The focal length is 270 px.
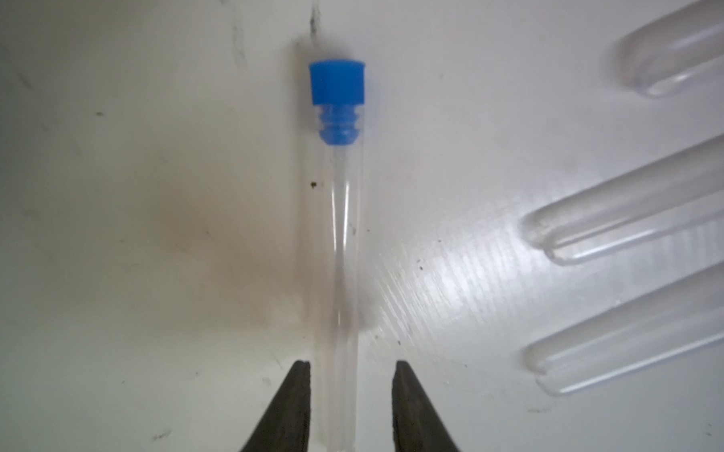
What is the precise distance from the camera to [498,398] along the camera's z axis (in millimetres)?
124

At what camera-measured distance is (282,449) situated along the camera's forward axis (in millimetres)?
60

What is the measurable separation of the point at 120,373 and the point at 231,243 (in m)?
0.09

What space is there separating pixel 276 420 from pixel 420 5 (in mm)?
113

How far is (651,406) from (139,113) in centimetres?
23.5

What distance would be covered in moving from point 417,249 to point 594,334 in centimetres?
8.2

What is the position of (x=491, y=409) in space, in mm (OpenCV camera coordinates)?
(59, 78, 126)

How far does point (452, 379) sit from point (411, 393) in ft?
0.18

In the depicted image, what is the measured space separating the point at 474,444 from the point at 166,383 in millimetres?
148

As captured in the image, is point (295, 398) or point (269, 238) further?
point (269, 238)

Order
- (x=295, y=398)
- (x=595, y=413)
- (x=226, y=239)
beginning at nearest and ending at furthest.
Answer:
(x=295, y=398) → (x=226, y=239) → (x=595, y=413)

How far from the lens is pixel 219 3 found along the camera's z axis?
0.256 feet

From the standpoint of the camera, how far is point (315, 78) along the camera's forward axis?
76mm

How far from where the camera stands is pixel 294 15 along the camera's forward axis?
79 millimetres

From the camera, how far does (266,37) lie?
81 millimetres

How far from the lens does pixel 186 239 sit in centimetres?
10.0

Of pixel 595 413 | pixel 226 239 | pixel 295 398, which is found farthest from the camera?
pixel 595 413

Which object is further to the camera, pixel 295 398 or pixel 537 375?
pixel 537 375

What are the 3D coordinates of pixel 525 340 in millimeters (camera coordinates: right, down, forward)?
(68, 44, 114)

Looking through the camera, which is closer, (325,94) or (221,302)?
(325,94)

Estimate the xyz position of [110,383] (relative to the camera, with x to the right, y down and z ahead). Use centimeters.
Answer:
(-11.7, 6.9, 12.1)

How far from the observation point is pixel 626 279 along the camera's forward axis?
0.11 m

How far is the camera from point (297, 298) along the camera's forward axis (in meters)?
0.11
